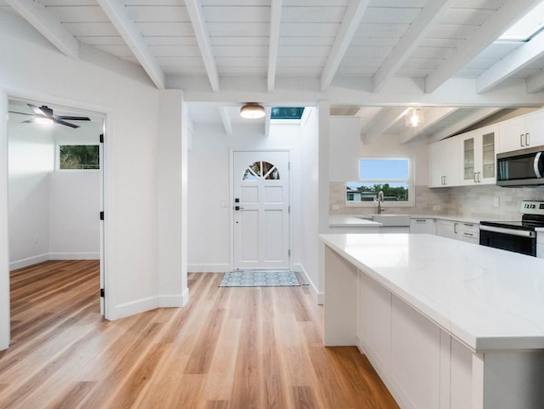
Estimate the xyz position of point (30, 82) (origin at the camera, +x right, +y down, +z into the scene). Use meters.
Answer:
(-1.90, -0.96, 2.29)

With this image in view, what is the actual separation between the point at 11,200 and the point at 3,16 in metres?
3.55

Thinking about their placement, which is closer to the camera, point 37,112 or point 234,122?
point 37,112

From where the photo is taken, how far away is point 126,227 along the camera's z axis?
2.88 m

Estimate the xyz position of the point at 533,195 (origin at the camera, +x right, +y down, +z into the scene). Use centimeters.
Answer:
(326, -11, 380)

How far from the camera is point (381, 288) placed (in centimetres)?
183

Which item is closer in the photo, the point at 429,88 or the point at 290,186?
the point at 429,88

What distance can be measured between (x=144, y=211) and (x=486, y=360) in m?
2.94

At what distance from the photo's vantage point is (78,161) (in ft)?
17.8

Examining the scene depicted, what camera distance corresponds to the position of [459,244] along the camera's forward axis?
182 centimetres

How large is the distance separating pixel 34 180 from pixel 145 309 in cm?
374

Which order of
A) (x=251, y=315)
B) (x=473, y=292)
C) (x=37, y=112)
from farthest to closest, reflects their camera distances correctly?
(x=37, y=112) > (x=251, y=315) > (x=473, y=292)

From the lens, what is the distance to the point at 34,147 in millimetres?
5004

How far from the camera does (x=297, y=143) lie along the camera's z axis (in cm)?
475

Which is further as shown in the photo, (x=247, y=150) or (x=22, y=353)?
(x=247, y=150)

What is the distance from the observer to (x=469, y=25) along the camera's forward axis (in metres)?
2.29

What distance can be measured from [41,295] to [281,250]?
316cm

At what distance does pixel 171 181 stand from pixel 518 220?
4.34 meters

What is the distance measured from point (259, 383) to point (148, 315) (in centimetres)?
152

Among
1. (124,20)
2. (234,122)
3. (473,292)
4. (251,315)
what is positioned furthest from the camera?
(234,122)

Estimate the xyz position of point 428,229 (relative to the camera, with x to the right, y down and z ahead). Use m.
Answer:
(2.51, 0.39, 4.88)

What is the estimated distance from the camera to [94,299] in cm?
333

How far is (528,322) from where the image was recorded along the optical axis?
0.70 meters
